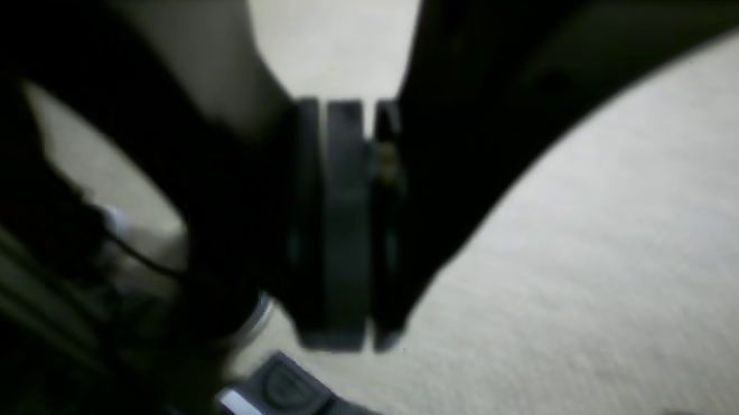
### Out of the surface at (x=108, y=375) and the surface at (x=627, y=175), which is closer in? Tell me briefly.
The surface at (x=108, y=375), it seems.

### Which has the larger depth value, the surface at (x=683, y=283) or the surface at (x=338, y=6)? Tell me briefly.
The surface at (x=338, y=6), by depth.

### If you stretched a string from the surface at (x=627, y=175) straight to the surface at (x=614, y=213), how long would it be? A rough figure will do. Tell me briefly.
Best guess: 64 millimeters.

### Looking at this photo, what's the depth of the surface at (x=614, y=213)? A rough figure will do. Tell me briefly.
Roughly 778 millimeters.

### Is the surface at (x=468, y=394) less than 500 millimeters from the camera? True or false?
False.

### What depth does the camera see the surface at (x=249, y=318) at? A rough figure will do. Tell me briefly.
It's about 756 millimeters away.

